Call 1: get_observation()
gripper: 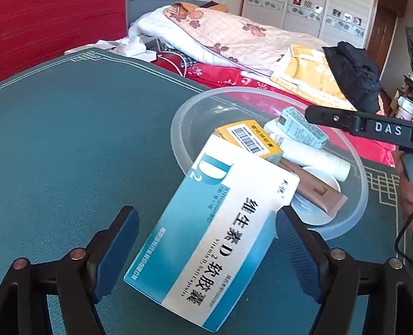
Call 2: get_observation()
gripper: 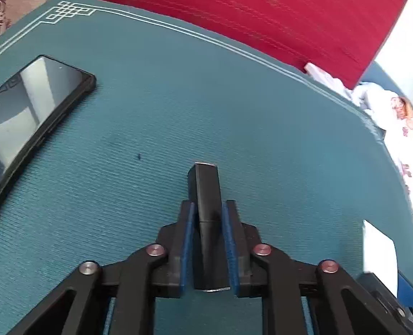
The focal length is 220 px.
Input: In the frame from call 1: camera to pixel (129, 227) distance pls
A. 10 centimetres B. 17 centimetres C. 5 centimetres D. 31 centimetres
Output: A
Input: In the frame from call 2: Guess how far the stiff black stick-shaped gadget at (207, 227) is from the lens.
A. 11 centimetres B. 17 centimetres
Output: A
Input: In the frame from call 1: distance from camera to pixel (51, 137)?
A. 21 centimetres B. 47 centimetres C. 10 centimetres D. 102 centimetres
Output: A
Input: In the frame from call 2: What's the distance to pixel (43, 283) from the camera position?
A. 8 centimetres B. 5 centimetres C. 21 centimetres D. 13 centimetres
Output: A
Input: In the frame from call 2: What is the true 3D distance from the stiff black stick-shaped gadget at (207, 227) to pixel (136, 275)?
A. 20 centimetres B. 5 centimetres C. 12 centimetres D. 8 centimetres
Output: B
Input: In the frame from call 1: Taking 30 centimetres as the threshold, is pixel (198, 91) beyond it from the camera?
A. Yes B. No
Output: A
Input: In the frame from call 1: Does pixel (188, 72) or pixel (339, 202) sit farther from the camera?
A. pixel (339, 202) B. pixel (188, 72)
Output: B
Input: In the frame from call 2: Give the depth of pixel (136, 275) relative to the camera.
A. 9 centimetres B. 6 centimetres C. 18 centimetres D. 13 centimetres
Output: B
